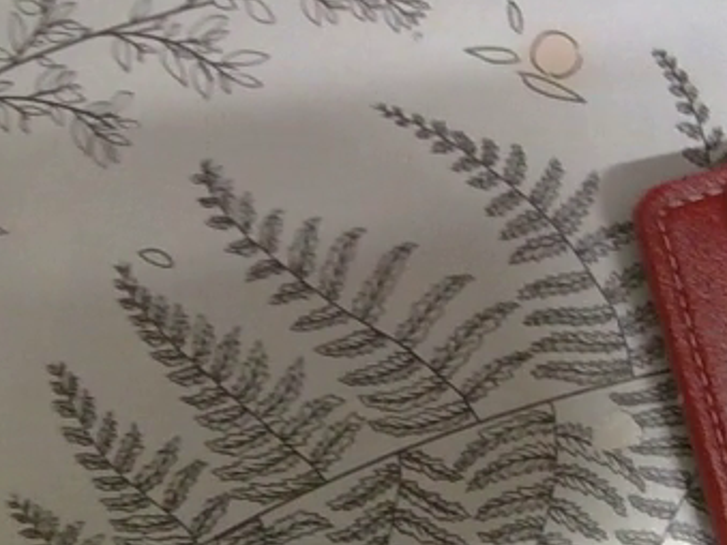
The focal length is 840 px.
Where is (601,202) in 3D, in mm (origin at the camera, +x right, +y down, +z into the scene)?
(36, -11, 129)

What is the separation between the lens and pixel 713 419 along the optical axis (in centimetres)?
12.7

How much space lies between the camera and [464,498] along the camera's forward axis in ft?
0.429

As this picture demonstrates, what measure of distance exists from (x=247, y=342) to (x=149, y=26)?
50 mm

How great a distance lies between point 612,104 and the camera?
128 millimetres

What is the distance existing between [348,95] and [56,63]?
4.5 cm

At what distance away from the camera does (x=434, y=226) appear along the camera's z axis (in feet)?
0.419

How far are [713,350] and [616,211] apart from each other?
0.080 ft

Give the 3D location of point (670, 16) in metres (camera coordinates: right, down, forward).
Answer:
(0.047, -0.039, 0.128)

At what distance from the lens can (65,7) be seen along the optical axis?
122mm

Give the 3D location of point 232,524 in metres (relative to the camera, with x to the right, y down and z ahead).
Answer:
(-0.020, 0.038, 0.129)

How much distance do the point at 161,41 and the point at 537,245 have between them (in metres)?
0.065

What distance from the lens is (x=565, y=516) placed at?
0.132m

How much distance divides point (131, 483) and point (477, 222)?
0.215ft

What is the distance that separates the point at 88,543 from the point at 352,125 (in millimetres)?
75

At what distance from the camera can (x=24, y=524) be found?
0.127m

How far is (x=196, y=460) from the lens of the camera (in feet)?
0.420

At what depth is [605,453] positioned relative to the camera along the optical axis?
5.19 inches
